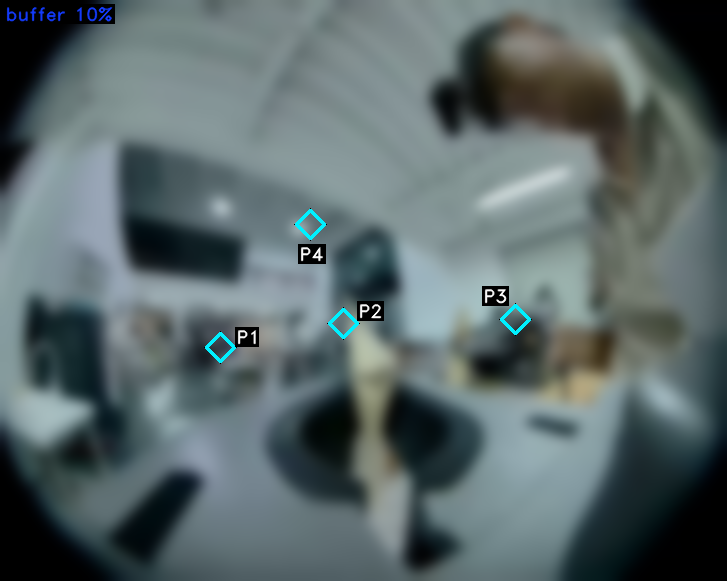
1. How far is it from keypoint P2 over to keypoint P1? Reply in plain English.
Close to 4.60 m.
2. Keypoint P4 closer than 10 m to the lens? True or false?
True.
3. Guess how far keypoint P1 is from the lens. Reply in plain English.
Its depth is about 4.71 m.
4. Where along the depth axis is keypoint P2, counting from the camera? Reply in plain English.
That's 6.73 m.
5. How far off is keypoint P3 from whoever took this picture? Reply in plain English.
Looks like 0.21 m.
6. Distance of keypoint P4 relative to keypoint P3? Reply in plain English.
Roughly 7.58 m in a straight line.
